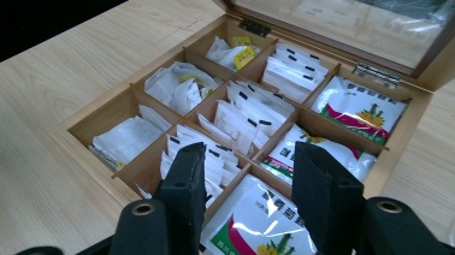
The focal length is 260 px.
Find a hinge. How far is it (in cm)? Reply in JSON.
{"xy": [365, 71], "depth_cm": 23.5}
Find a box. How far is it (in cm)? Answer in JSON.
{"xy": [384, 48], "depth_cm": 20.9}
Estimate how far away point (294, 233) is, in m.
0.162
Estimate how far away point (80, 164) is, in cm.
19.4
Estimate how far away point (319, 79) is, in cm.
25.1
